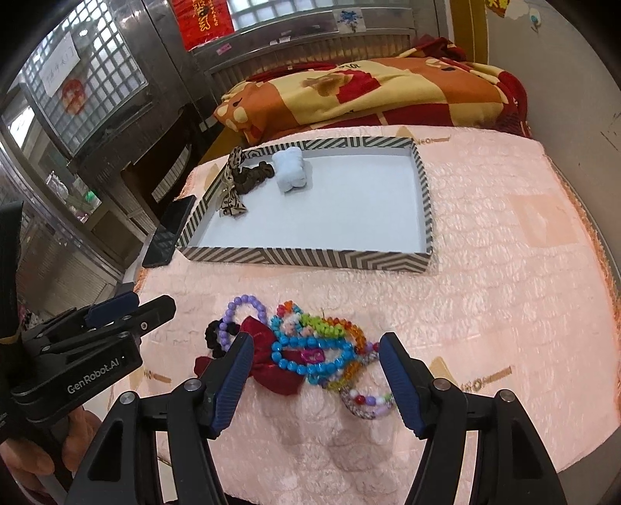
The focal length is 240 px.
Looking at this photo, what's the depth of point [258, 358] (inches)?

8.3 inches

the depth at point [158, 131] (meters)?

0.628 meters

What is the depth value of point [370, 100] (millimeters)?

335 millimeters

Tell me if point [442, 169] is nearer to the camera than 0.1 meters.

no

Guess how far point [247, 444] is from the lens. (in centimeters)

18.8 centimeters

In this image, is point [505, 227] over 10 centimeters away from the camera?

yes

